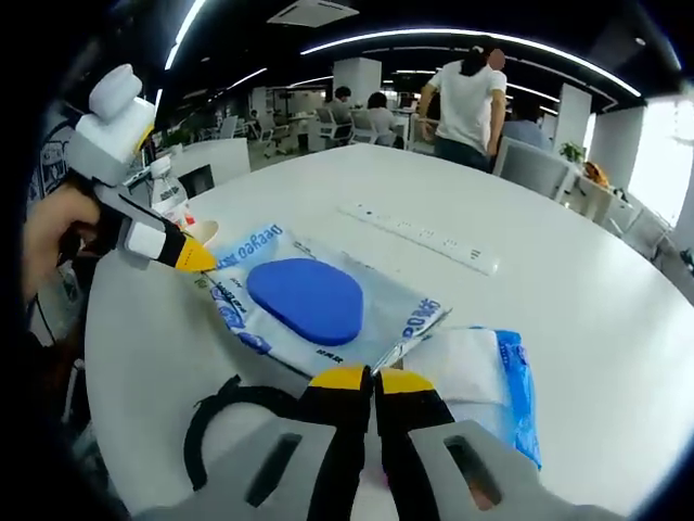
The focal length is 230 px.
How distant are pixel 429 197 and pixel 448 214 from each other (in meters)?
0.084

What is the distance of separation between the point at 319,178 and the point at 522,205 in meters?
0.574

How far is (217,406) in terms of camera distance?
0.470ft

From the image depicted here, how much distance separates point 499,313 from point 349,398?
238 mm

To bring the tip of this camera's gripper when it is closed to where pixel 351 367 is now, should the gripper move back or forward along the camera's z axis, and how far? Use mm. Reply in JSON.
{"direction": "back", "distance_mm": 25}

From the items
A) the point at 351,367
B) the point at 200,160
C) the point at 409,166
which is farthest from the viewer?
the point at 200,160

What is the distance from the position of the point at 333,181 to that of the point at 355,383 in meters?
0.544

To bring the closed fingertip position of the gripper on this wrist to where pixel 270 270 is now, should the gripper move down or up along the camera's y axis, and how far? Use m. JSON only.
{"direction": "up", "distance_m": 0.050}

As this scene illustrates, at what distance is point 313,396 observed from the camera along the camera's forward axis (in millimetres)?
78

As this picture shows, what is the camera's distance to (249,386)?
0.545 feet

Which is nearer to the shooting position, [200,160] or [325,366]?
[325,366]

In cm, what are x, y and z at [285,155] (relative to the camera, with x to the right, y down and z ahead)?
(-139.7, -191.3, 356.2)

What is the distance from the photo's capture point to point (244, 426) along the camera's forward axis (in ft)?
0.461

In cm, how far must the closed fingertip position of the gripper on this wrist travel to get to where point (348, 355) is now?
2.1

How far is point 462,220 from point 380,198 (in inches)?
7.09

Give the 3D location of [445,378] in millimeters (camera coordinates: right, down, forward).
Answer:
(50, 71, 124)

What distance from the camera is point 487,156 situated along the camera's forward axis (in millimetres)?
1002

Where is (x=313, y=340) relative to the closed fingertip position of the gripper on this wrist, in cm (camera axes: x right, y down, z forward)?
(-4.3, -0.8, 0.6)

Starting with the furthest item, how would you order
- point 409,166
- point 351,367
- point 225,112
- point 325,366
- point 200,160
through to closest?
point 225,112, point 200,160, point 409,166, point 325,366, point 351,367

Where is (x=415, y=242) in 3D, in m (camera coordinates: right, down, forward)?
(0.080, -0.033, 0.352)

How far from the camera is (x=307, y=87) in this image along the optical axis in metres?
3.994

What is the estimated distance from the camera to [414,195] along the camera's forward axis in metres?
0.498

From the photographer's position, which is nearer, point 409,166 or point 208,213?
point 208,213

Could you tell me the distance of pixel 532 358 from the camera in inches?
7.45

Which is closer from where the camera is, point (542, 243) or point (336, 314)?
point (336, 314)

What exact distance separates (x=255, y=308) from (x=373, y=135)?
277.6 centimetres

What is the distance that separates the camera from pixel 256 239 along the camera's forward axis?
0.203 meters
